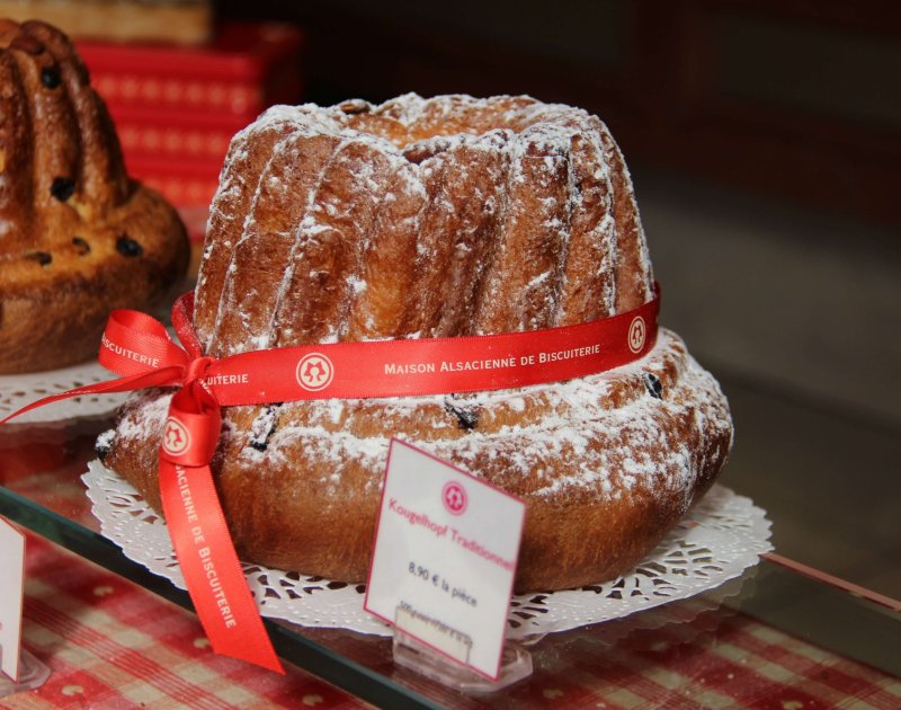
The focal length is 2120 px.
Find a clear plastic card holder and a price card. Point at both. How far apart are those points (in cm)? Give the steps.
Clear plastic card holder: at (458, 668), depth: about 59.6 cm
Price card: at (445, 557), depth: about 59.0 cm
Offset in the image plane: about 3.2 cm
Depth offset = 59.6 - 59.0 = 0.6 cm
Straight-line distance = sqrt(offset in the image plane^2 + depth offset^2) = sqrt(3.2^2 + 0.6^2) = 3.3 cm
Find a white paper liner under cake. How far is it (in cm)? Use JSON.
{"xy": [538, 613], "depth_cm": 63.6}
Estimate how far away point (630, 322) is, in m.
0.679
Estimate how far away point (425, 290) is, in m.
0.648
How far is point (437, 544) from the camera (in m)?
0.591
